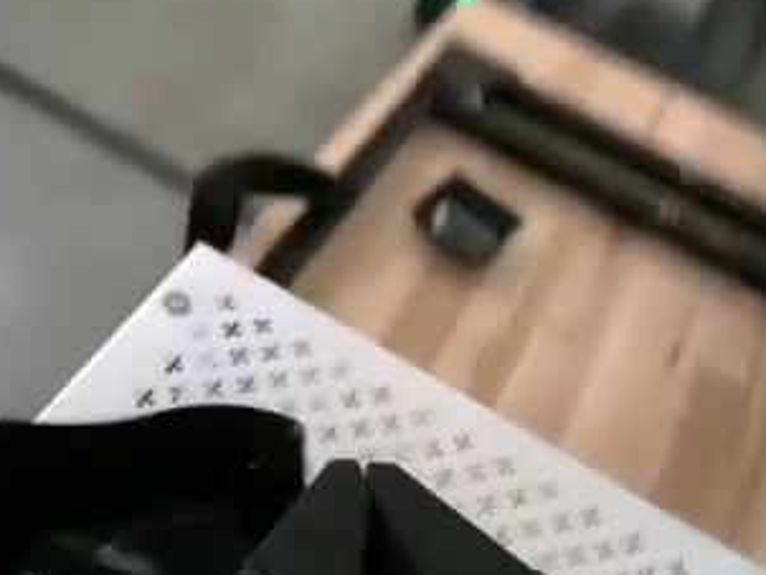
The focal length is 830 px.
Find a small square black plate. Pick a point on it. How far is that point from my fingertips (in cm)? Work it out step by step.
Where the fingertips would meet: pixel (376, 508), depth ≈ 11.0 cm
Small square black plate: pixel (465, 221), depth ≈ 52.9 cm
Ahead = object depth − fingertip depth = 52.9 − 11.0 = 41.9 cm
Right of the fingertips ≈ 9.6 cm
Down from the fingertips ≈ -11.1 cm
Distance = √(ahead² + right² + down²) = √(41.9² + 9.6² + (-11.1)²) = 44.4 cm
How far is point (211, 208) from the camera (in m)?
0.497
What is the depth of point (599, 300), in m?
0.530
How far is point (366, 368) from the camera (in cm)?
28.4
